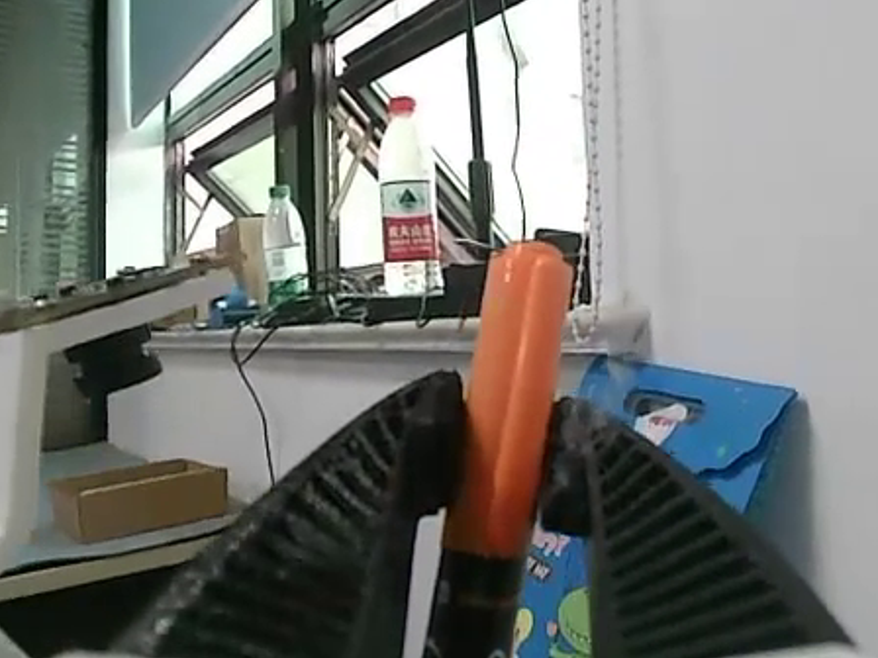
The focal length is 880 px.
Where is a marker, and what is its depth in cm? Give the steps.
Pixel: (490, 519)
Edges: (463, 470), (538, 483)
Size in the image = √((538 − 463)² + (483 − 470)²) = 76 px
Physical size ≈ 1.1 cm
Depth = focal length × physical size / size in the image = 880 × 1.1 / 76 = 12.7 cm
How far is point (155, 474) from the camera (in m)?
1.438
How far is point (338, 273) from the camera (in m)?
1.721
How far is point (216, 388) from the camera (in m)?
1.567
